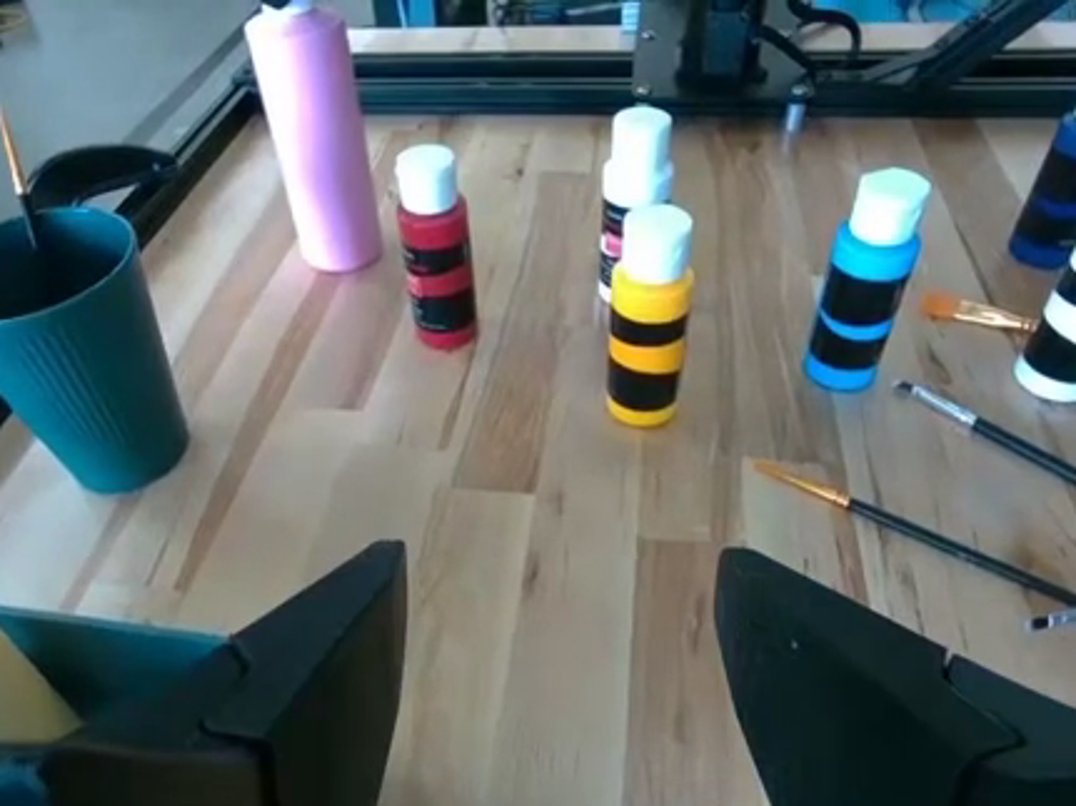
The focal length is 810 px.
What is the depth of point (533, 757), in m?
0.271
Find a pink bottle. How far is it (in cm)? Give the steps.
Pixel: (300, 51)
Opposite edges: (275, 145), (360, 123)
Apparent size = √((360 − 275)² + (145 − 123)²) = 88 px
True size ≈ 4.6 cm
Distance = focal length × true size ÷ apparent size = 810 × 4.6 ÷ 88 = 42.3 cm
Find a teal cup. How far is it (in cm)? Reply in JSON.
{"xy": [61, 345], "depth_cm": 29.9}
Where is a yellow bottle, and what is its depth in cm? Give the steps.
Pixel: (650, 310)
Opposite edges: (610, 312), (684, 318)
Apparent size = √((684 − 610)² + (318 − 312)²) = 74 px
True size ≈ 3.1 cm
Distance = focal length × true size ÷ apparent size = 810 × 3.1 ÷ 74 = 33.9 cm
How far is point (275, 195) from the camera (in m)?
0.551
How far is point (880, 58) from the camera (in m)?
0.589
